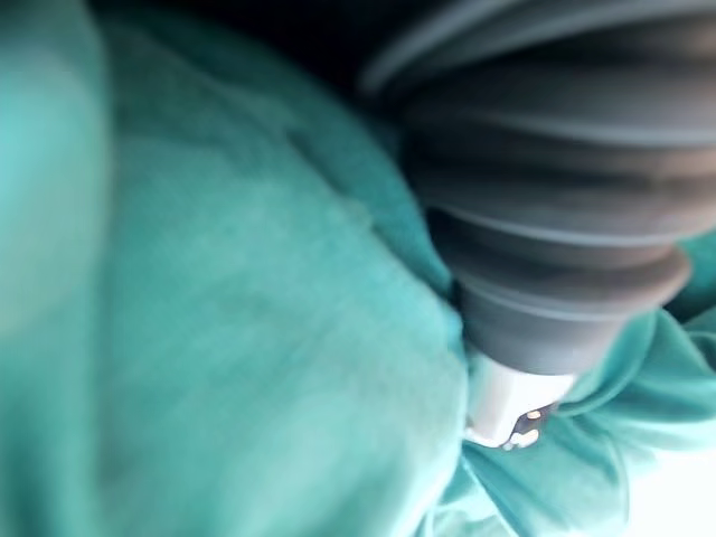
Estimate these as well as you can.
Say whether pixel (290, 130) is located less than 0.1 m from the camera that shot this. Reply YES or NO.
YES

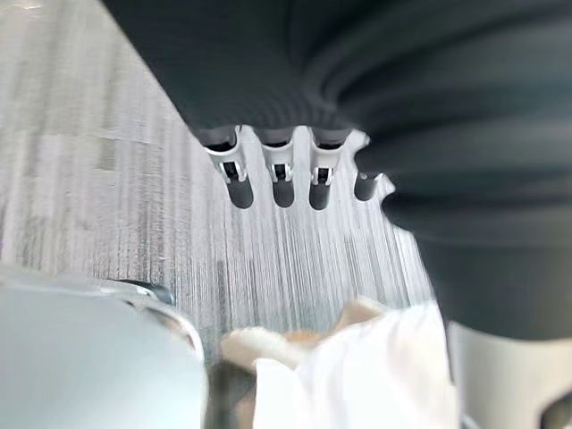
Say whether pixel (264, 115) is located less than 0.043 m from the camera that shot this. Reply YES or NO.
NO

